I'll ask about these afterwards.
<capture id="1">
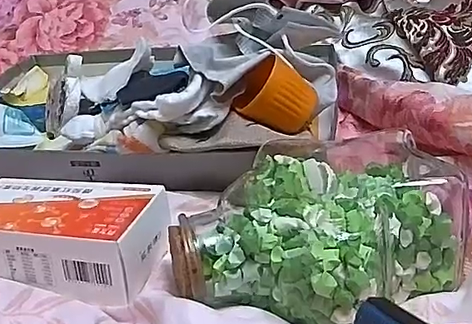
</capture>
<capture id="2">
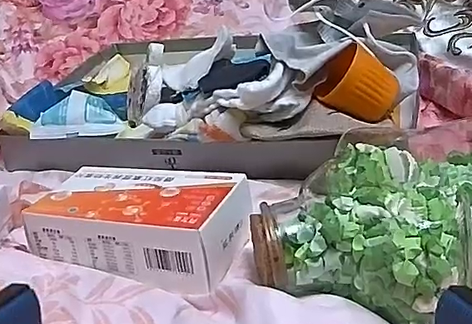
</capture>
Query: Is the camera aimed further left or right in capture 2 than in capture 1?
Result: Left
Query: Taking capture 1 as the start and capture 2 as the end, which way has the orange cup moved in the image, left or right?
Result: Right
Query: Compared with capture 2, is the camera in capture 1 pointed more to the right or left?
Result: Right
